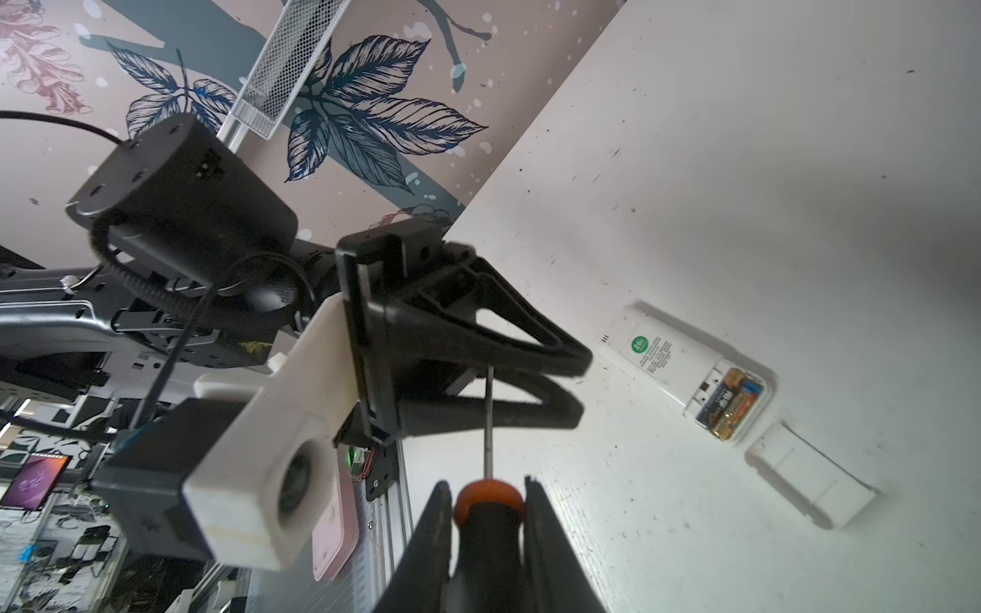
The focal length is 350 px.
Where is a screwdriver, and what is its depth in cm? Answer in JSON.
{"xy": [488, 419], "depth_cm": 14.0}
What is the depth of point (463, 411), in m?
0.149
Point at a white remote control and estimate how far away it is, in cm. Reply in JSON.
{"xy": [668, 366], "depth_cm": 28.3}
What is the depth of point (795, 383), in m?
0.238
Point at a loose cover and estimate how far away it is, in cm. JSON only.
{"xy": [813, 478], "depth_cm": 21.4}
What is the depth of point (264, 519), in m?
0.088
